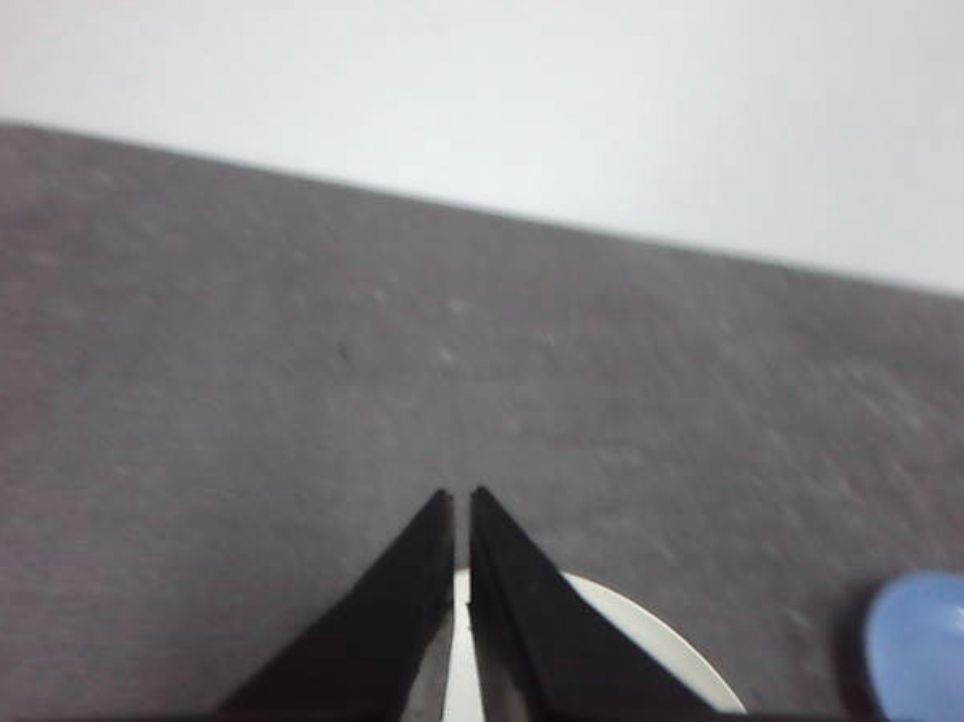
You point straight at the blue plate near [922, 643] after moving 26.7 cm to the right and 24.8 cm down.
The gripper's remaining advance to be level with the white plate near [656, 638] is 19.4 cm.
With respect to the gripper tips, the lateral displacement of the white plate near [656, 638] is 9.8 cm to the right.
Measured from the camera, the blue plate near [922, 643] is 42.9 cm away.
